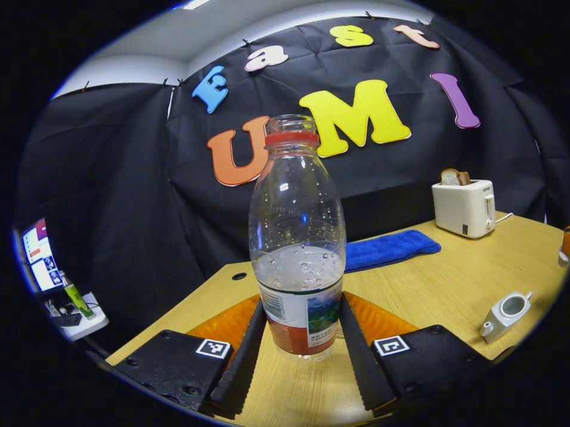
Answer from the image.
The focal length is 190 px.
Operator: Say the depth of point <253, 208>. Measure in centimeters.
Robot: approx. 10.1 centimeters
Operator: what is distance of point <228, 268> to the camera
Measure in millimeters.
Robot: approx. 646 millimeters
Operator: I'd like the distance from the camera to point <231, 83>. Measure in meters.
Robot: approx. 0.670 meters
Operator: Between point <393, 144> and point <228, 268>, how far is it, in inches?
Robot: approx. 29.6 inches
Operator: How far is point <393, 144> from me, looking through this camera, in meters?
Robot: approx. 0.499 meters
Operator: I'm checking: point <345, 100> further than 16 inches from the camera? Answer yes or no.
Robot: yes
